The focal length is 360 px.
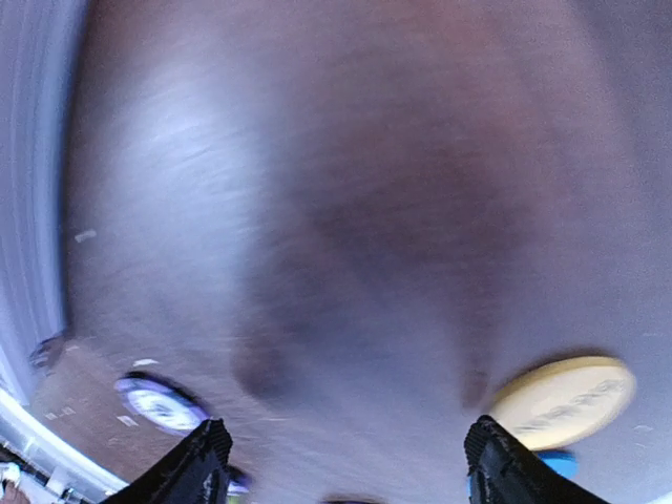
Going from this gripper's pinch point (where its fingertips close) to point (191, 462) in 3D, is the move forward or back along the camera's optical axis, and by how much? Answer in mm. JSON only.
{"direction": "back", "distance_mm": 24}

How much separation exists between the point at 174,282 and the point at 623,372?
0.398ft

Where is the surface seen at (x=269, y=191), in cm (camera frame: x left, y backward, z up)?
(1.2, -6.1, 1.0)

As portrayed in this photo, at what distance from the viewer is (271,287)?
2.87 inches

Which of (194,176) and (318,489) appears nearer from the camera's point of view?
(194,176)

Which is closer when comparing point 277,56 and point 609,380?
point 277,56

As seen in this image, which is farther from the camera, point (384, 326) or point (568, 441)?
point (568, 441)

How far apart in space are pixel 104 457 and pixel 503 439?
0.931 ft

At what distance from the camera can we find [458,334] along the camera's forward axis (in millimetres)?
74

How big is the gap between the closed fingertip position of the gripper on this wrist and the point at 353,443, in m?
0.021

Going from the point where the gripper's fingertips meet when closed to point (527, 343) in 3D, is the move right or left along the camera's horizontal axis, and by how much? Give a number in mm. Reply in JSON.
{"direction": "right", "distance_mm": 42}

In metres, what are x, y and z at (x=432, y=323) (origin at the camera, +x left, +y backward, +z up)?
(-0.019, -0.073, -0.016)

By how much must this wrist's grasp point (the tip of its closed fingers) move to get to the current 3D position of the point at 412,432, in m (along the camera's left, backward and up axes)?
(-0.021, -0.009, -0.003)

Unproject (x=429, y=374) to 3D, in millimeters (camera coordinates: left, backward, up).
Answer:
(-22, -83, -31)

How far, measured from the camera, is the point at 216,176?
0.060m

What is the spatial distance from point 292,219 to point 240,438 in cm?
10.1

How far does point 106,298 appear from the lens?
3.35 inches

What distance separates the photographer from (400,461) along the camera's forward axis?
0.115 meters

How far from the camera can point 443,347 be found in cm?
7.7

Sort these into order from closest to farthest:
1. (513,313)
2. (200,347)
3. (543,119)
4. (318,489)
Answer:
1. (543,119)
2. (513,313)
3. (200,347)
4. (318,489)

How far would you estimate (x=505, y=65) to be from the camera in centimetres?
4.4

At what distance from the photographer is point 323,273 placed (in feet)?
0.227

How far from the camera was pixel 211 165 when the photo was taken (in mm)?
59

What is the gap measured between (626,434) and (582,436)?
2.7 centimetres

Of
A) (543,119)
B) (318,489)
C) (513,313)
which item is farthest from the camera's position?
(318,489)

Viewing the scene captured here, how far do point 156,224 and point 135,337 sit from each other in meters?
0.046

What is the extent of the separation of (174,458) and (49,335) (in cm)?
5.6
